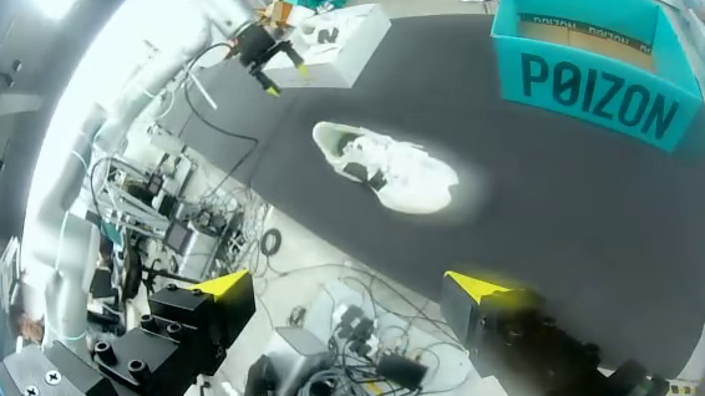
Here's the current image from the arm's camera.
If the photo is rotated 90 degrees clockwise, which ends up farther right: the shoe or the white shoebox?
The white shoebox
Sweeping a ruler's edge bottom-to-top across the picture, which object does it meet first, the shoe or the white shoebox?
The shoe
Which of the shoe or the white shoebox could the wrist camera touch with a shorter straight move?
The shoe
